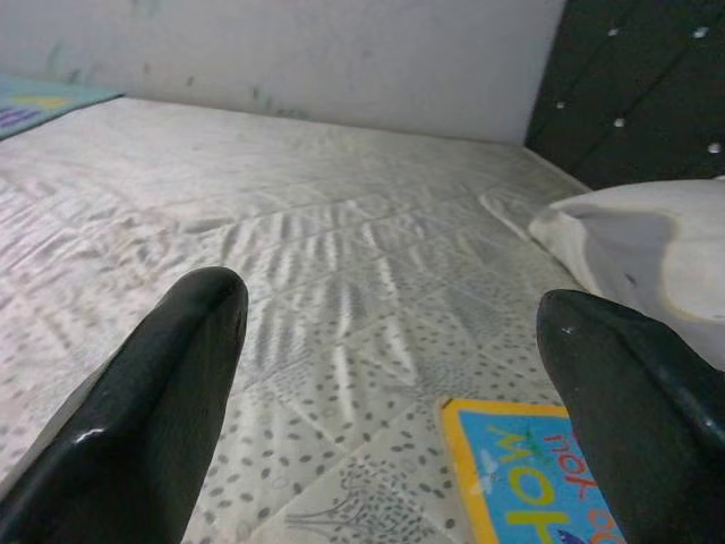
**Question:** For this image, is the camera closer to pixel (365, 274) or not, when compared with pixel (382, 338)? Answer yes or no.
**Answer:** no

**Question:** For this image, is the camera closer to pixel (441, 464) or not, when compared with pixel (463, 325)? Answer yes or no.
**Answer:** yes

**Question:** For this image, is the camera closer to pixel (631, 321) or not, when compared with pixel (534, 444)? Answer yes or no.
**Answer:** yes

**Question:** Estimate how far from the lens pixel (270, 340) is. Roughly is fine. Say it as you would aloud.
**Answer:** forty-four centimetres

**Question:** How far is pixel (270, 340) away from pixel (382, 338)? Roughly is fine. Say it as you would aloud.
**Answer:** eleven centimetres

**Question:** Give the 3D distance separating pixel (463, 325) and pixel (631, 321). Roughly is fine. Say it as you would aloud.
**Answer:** forty-five centimetres

